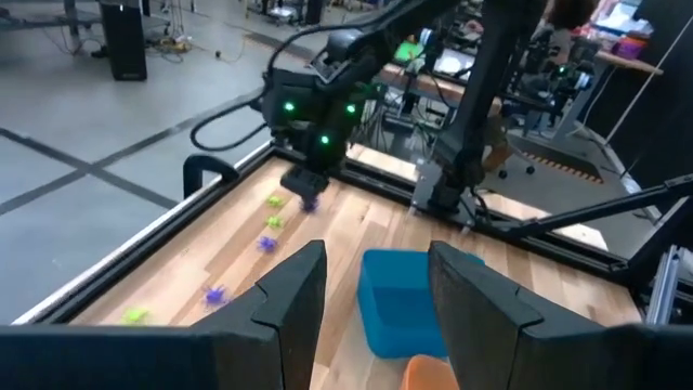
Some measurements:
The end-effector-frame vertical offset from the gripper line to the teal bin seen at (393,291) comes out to 25 centimeters down.
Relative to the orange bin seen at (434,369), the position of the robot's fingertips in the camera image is higher.
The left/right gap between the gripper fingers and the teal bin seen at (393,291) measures 5 centimeters right.
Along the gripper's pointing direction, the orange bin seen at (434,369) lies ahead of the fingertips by 18 centimeters.
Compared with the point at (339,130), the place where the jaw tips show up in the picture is lower.
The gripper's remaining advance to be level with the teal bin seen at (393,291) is 33 centimeters.
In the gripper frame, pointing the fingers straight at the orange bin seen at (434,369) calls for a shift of 8 centimeters right and 23 centimeters down.
